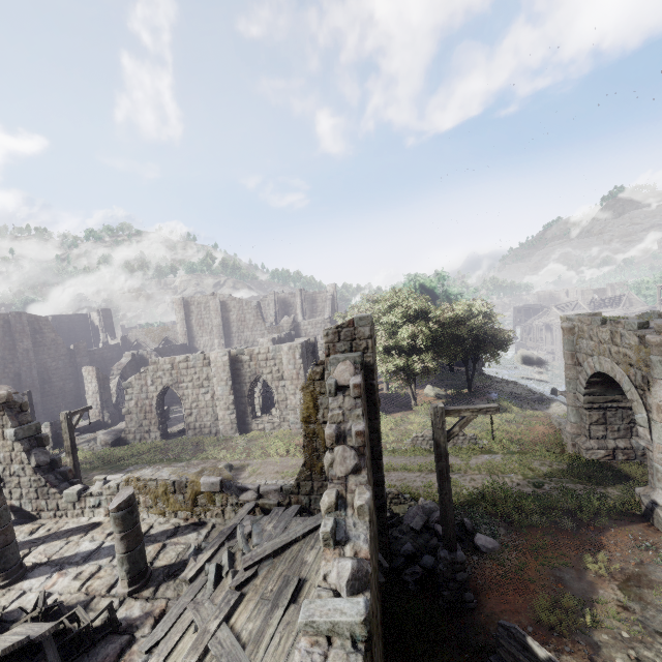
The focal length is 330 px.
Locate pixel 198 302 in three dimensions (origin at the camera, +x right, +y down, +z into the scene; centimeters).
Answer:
(-1747, -374, 4350)

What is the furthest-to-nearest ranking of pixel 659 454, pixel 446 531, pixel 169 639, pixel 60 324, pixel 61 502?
pixel 60 324
pixel 61 502
pixel 659 454
pixel 446 531
pixel 169 639

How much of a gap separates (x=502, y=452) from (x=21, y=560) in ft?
57.5

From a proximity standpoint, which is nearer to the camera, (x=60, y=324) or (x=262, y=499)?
(x=262, y=499)

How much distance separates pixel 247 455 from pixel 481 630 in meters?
14.3

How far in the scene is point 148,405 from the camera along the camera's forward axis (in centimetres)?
2347

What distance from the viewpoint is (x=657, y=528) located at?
9680 millimetres

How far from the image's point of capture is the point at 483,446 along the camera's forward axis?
16.0 m

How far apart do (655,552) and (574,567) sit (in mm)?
2286

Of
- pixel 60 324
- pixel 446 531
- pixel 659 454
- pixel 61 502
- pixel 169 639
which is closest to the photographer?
pixel 169 639

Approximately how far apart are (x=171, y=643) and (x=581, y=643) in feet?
26.2

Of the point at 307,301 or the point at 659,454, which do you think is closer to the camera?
the point at 659,454

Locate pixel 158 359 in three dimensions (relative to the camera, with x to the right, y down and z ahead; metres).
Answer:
(-12.05, 1.99, 23.16)

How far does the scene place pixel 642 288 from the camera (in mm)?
74250

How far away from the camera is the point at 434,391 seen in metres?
27.8

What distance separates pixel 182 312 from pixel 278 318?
46.1 feet

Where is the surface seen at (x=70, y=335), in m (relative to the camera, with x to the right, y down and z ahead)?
(-37.16, 0.66, 47.28)

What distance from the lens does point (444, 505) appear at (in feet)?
26.0

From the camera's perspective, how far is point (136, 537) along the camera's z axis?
25.2 feet

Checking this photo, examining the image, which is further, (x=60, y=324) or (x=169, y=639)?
(x=60, y=324)

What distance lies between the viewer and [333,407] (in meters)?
7.19

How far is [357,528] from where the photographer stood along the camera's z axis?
17.9ft

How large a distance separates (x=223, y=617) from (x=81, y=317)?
5508cm
